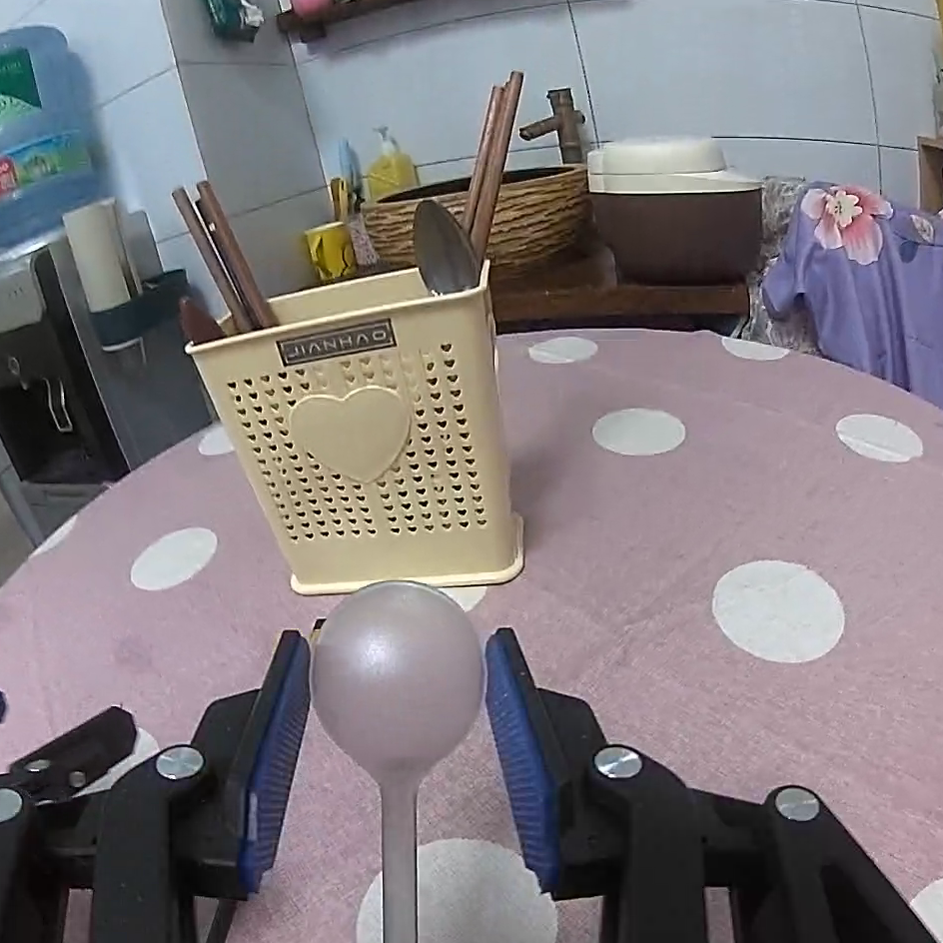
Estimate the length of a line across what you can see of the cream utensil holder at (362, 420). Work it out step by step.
Physical size: about 13.2 cm
Opposite edges: (237, 455), (501, 420)
Apparent size = sqrt((501 - 237)^2 + (455 - 420)^2) = 266 px
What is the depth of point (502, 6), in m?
0.901
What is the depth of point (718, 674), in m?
0.233
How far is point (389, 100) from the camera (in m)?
1.090
